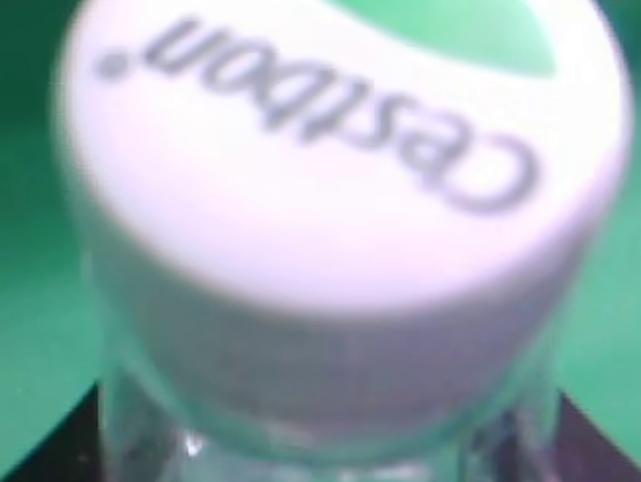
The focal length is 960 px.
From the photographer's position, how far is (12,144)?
431mm

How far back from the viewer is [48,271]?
40.8 centimetres

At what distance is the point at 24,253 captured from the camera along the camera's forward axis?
1.347ft

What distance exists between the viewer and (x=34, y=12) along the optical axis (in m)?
0.46
